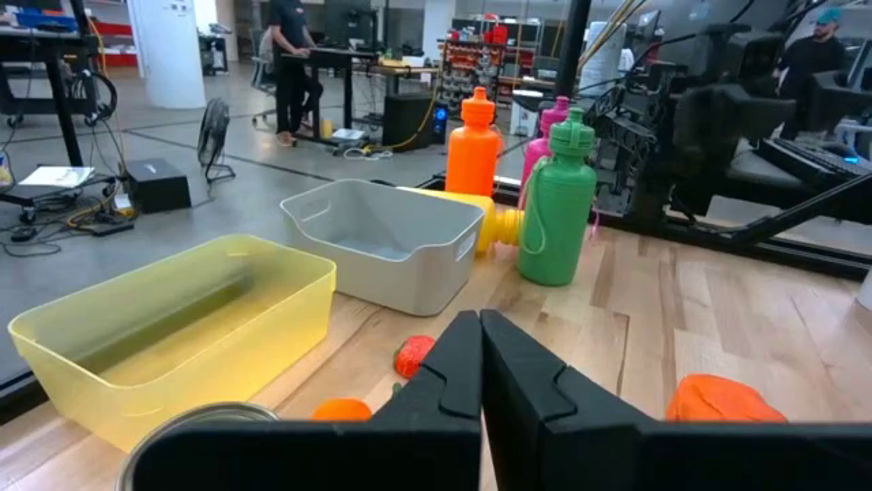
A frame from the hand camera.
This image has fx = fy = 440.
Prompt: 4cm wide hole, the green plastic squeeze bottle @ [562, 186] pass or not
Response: nope

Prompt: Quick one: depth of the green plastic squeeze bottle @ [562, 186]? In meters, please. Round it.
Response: 0.47

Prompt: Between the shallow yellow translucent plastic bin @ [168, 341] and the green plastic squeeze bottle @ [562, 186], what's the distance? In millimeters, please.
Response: 394

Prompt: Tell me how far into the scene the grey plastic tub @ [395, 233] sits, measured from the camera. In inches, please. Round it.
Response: 22

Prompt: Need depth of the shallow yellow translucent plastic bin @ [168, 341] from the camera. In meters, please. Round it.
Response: 0.36

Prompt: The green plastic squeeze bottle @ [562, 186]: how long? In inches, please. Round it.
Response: 8

